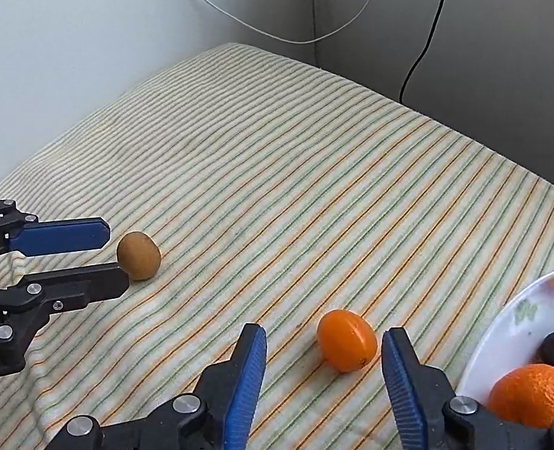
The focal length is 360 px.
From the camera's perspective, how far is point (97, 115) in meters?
0.336

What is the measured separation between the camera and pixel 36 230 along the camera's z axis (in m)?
0.164

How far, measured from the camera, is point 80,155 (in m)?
0.291

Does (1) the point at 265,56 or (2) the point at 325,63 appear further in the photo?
(2) the point at 325,63

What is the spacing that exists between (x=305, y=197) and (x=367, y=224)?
4.1cm

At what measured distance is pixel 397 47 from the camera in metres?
0.409

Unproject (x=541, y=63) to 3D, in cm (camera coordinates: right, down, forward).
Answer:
(26.8, -17.5, 27.5)

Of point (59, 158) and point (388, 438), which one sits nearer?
point (388, 438)

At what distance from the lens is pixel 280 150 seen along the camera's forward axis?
0.821 feet

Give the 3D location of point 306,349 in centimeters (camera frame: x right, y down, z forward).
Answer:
(1.3, 5.6, 15.7)

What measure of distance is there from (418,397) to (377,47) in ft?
1.523

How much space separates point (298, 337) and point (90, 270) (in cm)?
10.2

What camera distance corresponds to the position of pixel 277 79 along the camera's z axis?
318mm

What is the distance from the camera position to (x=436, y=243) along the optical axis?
183mm

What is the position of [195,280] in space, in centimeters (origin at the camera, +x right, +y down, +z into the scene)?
(-4.4, 2.9, 19.0)

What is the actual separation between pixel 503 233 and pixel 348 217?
0.093 metres

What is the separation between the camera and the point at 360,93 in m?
0.288

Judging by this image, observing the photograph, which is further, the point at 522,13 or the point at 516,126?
the point at 516,126

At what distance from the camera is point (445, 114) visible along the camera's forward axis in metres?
0.412

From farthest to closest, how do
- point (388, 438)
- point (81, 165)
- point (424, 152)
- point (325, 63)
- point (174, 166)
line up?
point (325, 63)
point (81, 165)
point (174, 166)
point (424, 152)
point (388, 438)

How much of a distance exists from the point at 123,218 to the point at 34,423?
14.1 cm

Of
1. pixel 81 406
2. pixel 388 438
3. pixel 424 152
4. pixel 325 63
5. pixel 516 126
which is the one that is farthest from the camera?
pixel 325 63

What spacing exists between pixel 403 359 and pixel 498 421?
0.036m
